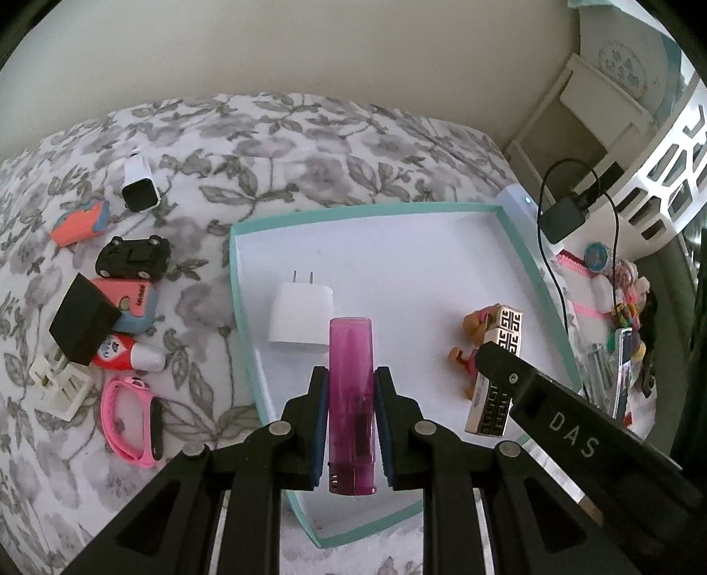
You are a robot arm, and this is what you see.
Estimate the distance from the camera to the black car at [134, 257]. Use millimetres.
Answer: Around 164mm
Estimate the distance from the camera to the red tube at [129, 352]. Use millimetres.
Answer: Around 142mm
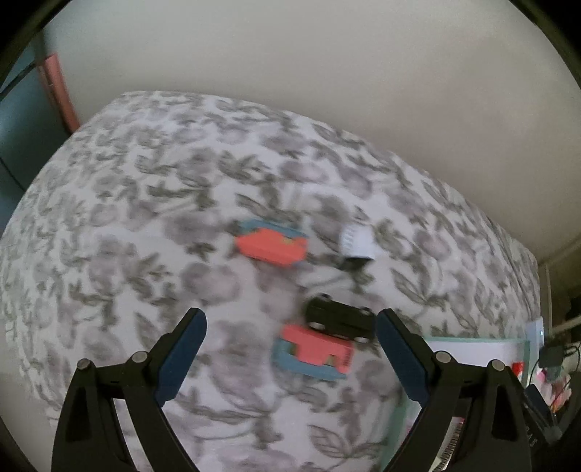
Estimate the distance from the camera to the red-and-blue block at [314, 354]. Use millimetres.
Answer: Around 181mm
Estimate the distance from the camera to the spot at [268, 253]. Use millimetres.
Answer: Around 221mm
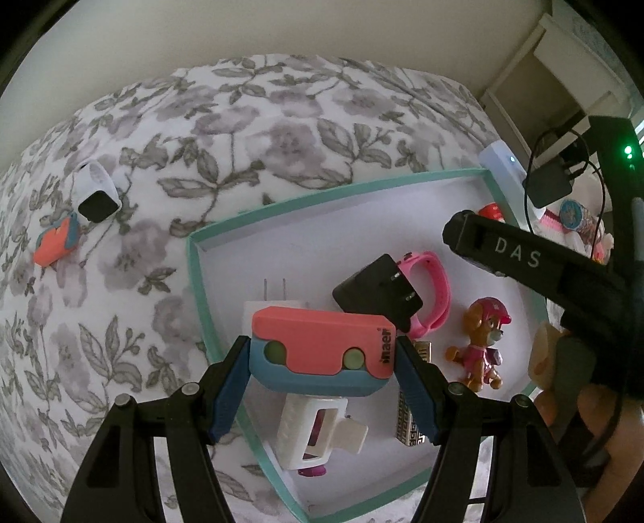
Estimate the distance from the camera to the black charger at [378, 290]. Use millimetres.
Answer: Around 127mm
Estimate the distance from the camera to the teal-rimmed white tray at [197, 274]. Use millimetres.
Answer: Around 143mm
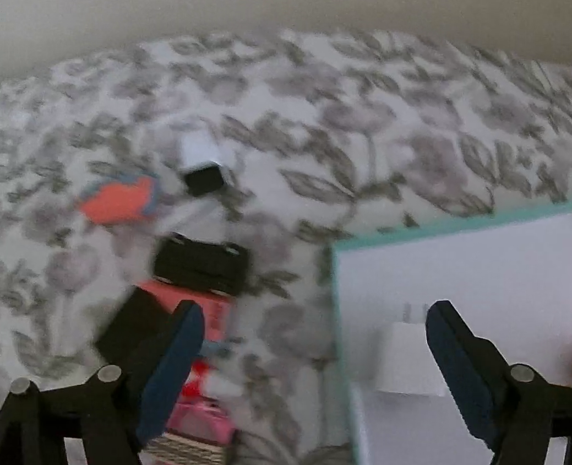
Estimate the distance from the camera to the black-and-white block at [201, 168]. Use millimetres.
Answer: Around 229mm
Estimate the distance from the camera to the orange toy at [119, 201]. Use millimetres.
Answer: Around 254mm
